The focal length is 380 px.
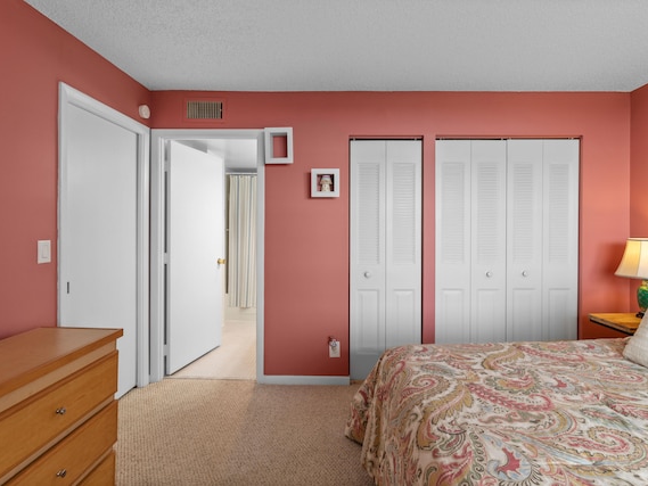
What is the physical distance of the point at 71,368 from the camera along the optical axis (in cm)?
156

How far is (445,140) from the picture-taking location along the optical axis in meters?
3.20

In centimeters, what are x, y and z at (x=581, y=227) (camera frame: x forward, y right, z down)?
(314, 221, -14)

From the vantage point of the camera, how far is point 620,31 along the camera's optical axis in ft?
7.23

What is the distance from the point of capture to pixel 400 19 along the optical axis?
214cm

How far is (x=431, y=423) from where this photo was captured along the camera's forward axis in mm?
1298

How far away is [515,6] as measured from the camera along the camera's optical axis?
199 cm

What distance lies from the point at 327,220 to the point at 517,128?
5.92ft

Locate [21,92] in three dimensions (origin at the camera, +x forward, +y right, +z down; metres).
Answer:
(1.98, -1.54, -0.76)

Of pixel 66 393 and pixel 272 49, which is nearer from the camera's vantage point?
pixel 66 393

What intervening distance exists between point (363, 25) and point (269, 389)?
274 centimetres

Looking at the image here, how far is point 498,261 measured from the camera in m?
3.18

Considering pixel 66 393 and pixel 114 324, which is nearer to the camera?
pixel 66 393

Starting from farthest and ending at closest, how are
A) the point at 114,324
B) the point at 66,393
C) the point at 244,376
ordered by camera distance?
the point at 244,376 > the point at 114,324 > the point at 66,393

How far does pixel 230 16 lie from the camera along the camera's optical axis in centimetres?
216

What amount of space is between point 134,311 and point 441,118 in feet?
9.84

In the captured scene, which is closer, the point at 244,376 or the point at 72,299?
the point at 72,299

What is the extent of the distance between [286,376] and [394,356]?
1.49 m

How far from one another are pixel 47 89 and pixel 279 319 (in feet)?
7.18

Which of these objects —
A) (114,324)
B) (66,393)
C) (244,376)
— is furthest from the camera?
(244,376)

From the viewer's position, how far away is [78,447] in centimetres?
156

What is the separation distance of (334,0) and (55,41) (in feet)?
5.31

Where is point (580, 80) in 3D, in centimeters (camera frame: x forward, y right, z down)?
(290, 204, -129)
